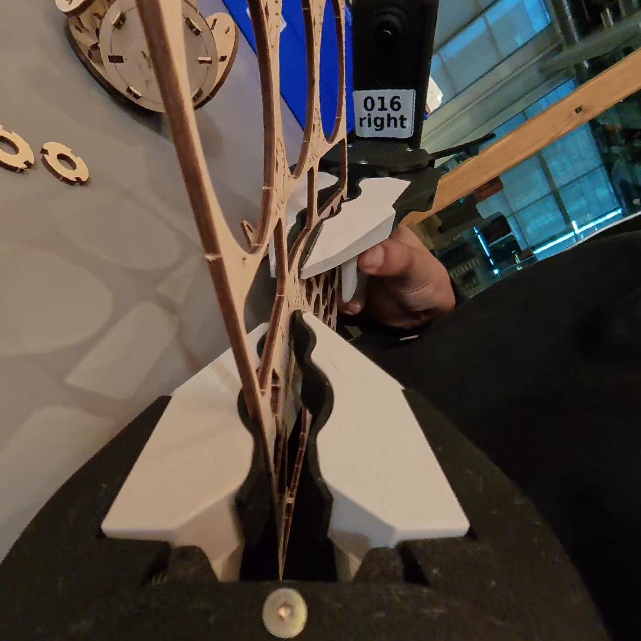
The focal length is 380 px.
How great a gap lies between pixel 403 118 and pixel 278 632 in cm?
28.0

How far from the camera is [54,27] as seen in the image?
188 millimetres

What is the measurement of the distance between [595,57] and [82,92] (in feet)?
18.53

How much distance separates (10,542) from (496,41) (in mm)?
7026

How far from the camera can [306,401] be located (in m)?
0.11

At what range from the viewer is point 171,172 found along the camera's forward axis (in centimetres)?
21.5

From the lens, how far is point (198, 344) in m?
0.17

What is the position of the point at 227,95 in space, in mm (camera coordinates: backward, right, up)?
(-341, -83, 191)

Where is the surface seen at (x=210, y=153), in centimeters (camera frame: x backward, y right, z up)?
(-26.4, -7.7, 11.2)

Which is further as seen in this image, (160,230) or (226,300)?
(160,230)

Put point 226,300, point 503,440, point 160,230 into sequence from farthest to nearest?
point 503,440, point 160,230, point 226,300

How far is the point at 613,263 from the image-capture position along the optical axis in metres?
0.26

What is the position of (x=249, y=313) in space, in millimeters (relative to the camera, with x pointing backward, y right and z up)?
(-214, -42, 3)

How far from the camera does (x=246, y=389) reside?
0.08 meters

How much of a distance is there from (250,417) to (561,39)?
21.474ft

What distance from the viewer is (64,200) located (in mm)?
143

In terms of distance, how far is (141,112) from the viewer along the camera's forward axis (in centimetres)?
21.7

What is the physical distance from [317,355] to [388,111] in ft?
0.70

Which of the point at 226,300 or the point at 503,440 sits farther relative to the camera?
the point at 503,440

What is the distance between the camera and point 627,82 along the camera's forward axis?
7.767 feet

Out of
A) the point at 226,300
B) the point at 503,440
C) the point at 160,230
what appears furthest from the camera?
the point at 503,440
